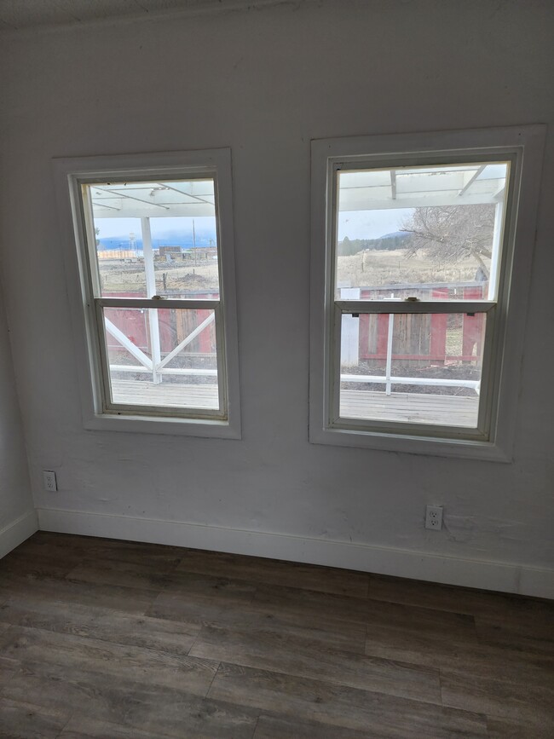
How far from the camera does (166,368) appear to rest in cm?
240

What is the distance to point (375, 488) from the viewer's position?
2223mm

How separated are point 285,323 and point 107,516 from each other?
1605mm

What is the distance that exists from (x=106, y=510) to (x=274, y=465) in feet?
3.63

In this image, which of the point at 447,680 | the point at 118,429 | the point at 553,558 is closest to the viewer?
the point at 447,680

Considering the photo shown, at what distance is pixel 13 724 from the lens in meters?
1.53

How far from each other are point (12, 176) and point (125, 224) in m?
0.63

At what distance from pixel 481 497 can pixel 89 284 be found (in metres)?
2.29

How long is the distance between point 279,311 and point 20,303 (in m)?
1.46

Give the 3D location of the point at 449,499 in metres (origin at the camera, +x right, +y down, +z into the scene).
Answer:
(0.85, 0.64, 2.15)

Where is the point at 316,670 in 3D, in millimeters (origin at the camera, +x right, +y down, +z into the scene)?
(158, 1201, 1744)

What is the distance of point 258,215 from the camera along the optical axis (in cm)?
206

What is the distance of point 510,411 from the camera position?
6.48ft

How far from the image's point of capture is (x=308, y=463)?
2.27m

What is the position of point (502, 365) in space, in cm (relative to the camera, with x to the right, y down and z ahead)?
(101, -2, 195)

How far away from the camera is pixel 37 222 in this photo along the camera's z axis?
2287mm

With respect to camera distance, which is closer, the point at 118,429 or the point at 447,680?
the point at 447,680

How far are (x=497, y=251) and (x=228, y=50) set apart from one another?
148 centimetres

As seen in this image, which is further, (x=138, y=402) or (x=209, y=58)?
(x=138, y=402)

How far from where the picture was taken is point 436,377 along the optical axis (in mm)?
2100

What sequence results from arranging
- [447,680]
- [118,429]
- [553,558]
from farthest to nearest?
[118,429]
[553,558]
[447,680]

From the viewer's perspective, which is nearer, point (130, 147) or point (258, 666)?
point (258, 666)

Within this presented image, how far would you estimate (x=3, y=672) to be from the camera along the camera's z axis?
1740 mm
